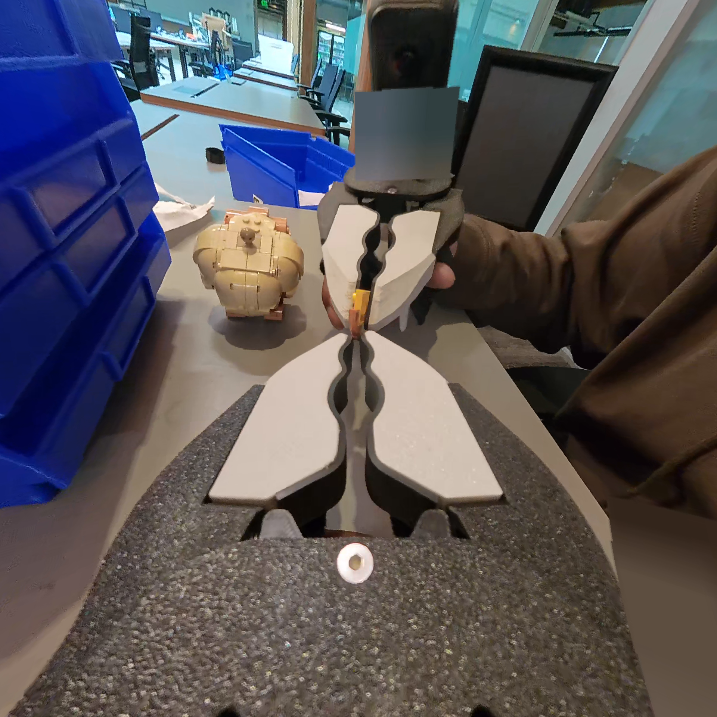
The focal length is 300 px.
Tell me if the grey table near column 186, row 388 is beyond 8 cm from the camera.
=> Yes.
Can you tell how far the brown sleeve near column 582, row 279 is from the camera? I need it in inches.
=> 12.6 in.
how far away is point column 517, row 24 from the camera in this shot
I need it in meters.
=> 2.651 m.
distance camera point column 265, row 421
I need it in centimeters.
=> 8.2 cm.
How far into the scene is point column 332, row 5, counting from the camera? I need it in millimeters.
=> 4610 mm.
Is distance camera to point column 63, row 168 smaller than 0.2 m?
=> Yes.
